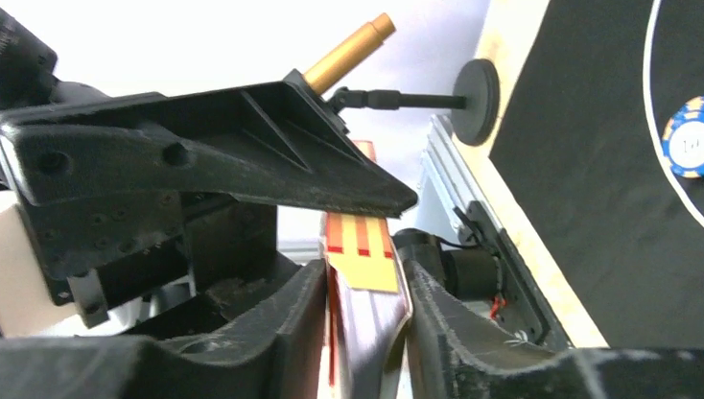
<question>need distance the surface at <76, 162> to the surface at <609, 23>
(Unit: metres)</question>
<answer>Roughly 0.374 metres in a straight line.</answer>
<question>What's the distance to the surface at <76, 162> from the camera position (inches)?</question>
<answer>4.9 inches or so.</answer>
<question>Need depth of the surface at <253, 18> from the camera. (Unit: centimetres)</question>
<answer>54.9 centimetres or so.</answer>
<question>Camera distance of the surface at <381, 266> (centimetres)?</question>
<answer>12.2 centimetres or so.</answer>
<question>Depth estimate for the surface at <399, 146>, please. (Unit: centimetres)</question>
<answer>Depth: 71.9 centimetres.</answer>
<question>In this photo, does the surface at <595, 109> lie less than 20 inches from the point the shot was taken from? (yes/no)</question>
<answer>yes</answer>
